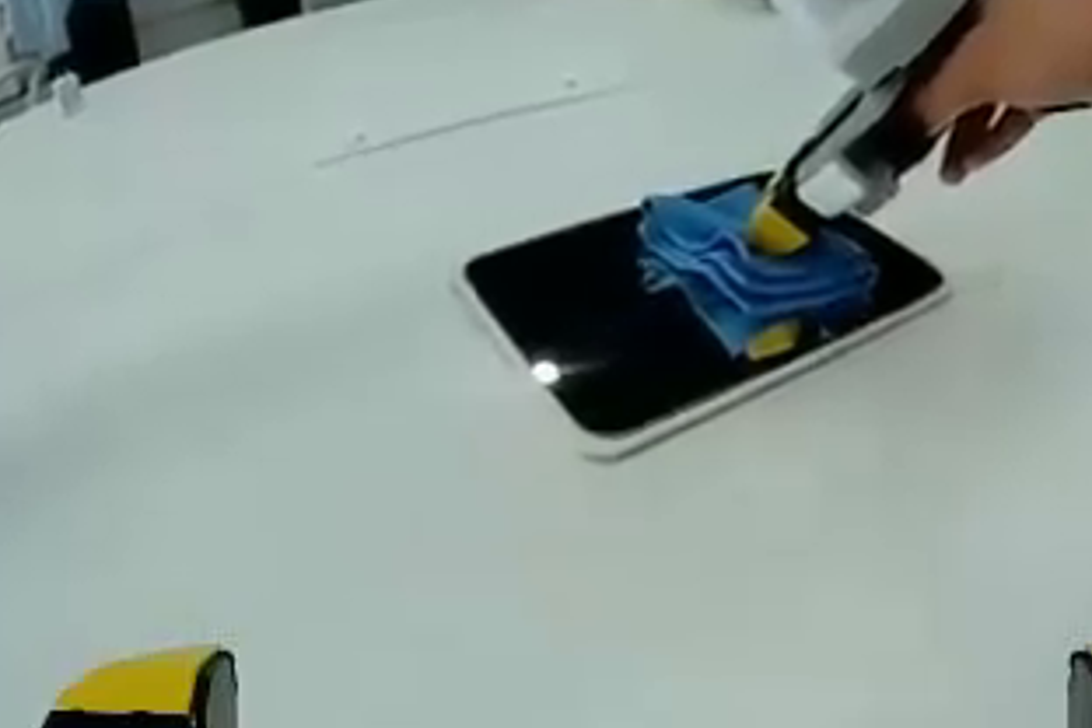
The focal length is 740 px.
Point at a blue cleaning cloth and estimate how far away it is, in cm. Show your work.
Location: (701, 257)
Edges: (642, 215), (835, 321)
Span in the image = √((835 − 642)² + (321 − 215)²) = 220 px
Physical span ≈ 12.2 cm
Distance from the camera = focal length × physical span ÷ span in the image = 740 × 12.2 ÷ 220 = 41.0 cm
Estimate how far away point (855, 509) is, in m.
0.28
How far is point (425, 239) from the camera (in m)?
0.45
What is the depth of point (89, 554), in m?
0.25
